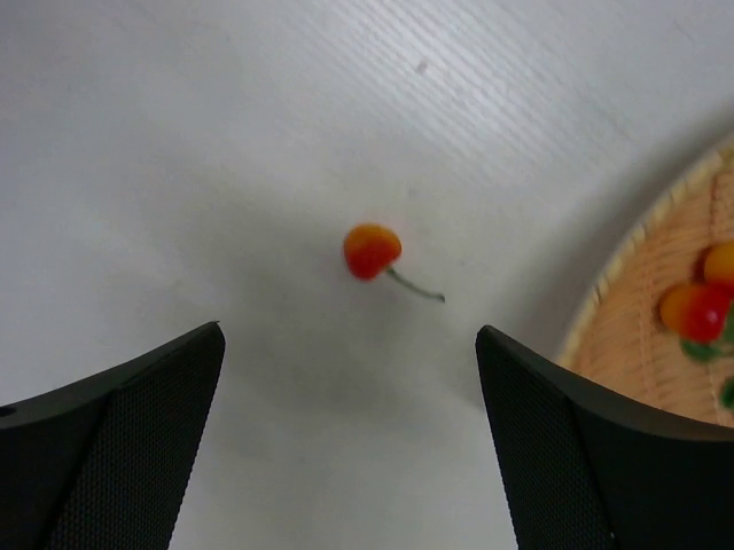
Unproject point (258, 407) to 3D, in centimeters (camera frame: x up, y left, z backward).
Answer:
(-6.5, 5.7, -23.3)

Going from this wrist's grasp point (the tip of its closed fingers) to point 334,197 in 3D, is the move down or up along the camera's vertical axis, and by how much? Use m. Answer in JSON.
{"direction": "up", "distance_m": 0.055}

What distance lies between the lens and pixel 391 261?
20.2 centimetres

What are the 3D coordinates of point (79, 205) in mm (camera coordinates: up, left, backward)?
(35, 132, -204)

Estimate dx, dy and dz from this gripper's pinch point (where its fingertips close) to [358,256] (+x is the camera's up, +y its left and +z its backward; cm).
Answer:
(2.8, -0.2, -4.9)

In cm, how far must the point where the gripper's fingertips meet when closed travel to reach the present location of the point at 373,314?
7.2

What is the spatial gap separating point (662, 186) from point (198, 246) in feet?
0.71

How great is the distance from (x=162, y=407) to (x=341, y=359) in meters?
0.13

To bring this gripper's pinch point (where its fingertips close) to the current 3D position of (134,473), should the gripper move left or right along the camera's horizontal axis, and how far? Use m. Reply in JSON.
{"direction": "left", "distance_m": 0.042}

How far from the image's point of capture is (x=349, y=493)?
9.78 inches

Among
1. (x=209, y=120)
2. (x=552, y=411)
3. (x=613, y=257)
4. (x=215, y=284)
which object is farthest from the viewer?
(x=215, y=284)

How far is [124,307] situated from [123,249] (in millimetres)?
29

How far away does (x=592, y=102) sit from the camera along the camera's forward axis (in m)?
0.20

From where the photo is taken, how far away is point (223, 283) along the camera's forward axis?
0.21 meters

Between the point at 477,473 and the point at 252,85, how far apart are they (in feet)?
0.74

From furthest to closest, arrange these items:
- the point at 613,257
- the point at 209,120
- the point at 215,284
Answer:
the point at 215,284, the point at 209,120, the point at 613,257

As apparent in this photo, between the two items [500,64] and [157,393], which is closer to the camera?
[157,393]

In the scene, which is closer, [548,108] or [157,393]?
[157,393]

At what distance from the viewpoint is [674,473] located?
0.05m

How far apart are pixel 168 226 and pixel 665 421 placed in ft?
0.66

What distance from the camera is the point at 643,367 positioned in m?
0.21

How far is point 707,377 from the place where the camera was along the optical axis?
22.2cm

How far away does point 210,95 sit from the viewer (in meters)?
0.19

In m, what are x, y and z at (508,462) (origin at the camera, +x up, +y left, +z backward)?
(-0.046, -0.036, -0.115)

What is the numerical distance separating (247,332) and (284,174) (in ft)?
0.26

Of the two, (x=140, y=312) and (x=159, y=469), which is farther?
(x=140, y=312)

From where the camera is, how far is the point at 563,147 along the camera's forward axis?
20.0 centimetres
